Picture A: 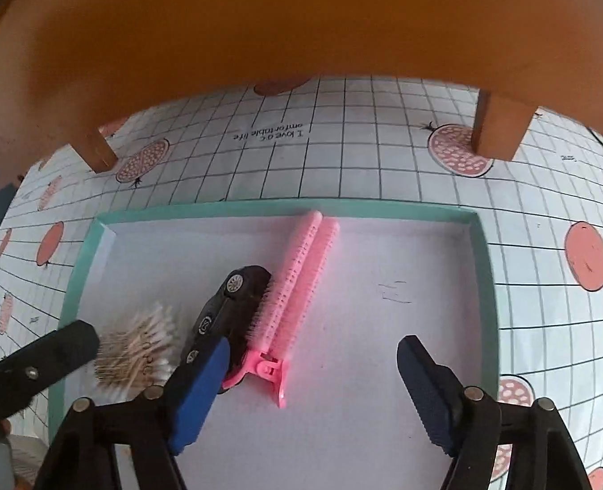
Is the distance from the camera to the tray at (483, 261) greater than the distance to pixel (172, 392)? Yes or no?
Yes
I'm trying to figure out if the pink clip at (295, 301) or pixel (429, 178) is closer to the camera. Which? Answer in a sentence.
Of the two, the pink clip at (295, 301) and pixel (429, 178), the one nearest the camera is the pink clip at (295, 301).
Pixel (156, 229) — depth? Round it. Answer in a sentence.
The estimated depth of pixel (156, 229) from the camera is 0.20 m.
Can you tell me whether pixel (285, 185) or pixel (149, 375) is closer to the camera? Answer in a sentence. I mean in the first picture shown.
Of pixel (149, 375) and pixel (285, 185), the one nearer the lens is pixel (149, 375).
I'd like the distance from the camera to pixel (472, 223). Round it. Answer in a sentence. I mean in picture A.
The camera sees pixel (472, 223) at a depth of 0.16 m.
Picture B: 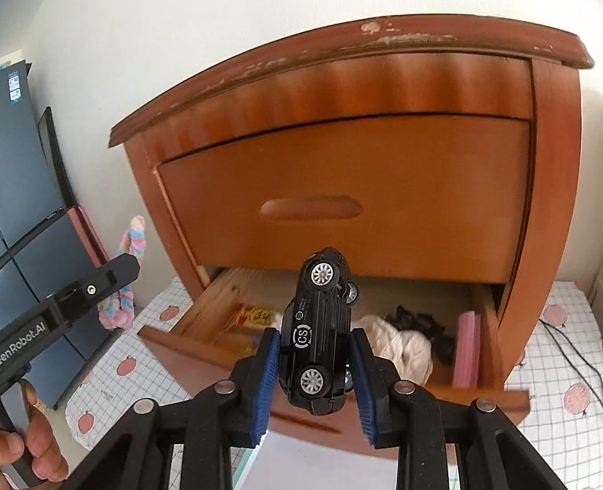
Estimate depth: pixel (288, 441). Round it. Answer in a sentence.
The distance between the lens and pixel (288, 441) is 0.37 m.
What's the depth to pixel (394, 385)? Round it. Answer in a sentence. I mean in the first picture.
The camera sees pixel (394, 385) at a depth of 0.14 m.
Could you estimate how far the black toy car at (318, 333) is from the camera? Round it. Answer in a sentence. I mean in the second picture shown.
The estimated depth of the black toy car at (318, 333) from the camera is 0.11 m.
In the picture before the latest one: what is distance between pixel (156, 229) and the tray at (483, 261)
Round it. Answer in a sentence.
The vector from pixel (156, 229) to the tray at (483, 261) has a length of 0.24 m.
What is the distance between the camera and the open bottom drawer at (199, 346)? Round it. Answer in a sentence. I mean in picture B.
The depth of the open bottom drawer at (199, 346) is 0.24 m.
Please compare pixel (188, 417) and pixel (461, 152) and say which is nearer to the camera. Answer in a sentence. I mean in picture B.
Comparing how far pixel (188, 417) and pixel (461, 152) are from the camera, the nearer is pixel (188, 417).
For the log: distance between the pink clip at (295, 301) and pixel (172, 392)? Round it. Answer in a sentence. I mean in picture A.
Pixel (172, 392) lies at a distance from the pink clip at (295, 301) of about 0.09 m.
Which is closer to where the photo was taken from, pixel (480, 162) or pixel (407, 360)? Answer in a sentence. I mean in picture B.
Between pixel (480, 162) and pixel (407, 360), the one that comes first in depth is pixel (480, 162).
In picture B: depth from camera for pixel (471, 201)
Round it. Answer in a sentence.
Pixel (471, 201) is at a depth of 0.19 m.
